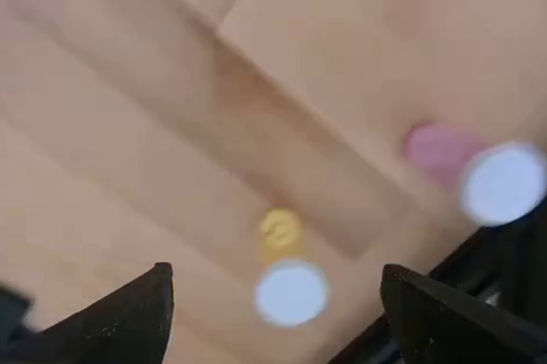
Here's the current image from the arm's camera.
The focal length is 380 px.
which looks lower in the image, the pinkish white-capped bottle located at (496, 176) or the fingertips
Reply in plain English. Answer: The fingertips are lower in the image.
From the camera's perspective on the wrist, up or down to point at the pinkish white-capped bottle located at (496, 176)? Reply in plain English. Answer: In the camera picture, the jaws need to travel toward the pinkish white-capped bottle located at (496, 176) by going up.
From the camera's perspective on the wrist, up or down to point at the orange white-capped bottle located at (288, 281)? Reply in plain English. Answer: In the camera picture, the jaws need to travel toward the orange white-capped bottle located at (288, 281) by going down.
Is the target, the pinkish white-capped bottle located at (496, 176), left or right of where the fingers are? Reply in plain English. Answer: Horizontally, the pinkish white-capped bottle located at (496, 176) is offset from the gripper to the right.
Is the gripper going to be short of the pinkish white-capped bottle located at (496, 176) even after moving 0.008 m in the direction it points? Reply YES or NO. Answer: YES
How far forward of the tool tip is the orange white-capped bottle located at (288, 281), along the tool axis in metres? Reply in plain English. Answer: In the pointing direction, the distance still to close between the jaws and the orange white-capped bottle located at (288, 281) is 0.022 m.
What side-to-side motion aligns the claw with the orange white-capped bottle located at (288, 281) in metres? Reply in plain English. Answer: Centering the tool tip on the orange white-capped bottle located at (288, 281) calls for a sideways translation of 0.004 m to the right.
